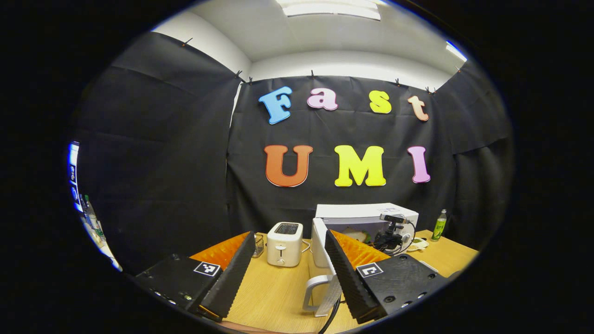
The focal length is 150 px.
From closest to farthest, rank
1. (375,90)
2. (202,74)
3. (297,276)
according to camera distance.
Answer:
(297,276) < (202,74) < (375,90)

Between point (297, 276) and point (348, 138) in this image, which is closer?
point (297, 276)

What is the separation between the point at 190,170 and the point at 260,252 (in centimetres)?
59.5

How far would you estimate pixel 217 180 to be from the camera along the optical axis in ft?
2.728

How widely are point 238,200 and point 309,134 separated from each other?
0.676 meters

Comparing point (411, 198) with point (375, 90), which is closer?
point (411, 198)

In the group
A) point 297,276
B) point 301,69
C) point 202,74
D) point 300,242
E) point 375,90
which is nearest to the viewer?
point 297,276

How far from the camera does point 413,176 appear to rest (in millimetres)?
747

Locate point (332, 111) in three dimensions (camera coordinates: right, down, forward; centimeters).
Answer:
(26.3, -45.6, 93.4)

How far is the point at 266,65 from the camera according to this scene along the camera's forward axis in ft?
4.882

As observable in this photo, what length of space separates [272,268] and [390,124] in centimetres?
115.6

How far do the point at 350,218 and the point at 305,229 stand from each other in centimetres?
45.4

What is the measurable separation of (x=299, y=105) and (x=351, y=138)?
44.6 centimetres

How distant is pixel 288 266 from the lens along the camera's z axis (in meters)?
0.431

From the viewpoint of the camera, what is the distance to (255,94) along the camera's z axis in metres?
0.994

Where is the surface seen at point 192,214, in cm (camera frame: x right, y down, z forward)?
(-56.9, 28.8, 64.6)

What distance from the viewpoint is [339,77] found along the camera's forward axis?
958 mm

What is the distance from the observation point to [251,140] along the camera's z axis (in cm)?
95.1

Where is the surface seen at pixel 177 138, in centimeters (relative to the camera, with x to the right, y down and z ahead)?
(-61.9, -18.5, 58.3)

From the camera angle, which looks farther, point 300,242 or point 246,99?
point 246,99

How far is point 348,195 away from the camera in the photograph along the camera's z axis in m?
0.823

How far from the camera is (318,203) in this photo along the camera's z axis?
0.848 metres

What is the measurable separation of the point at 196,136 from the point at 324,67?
5.141 ft
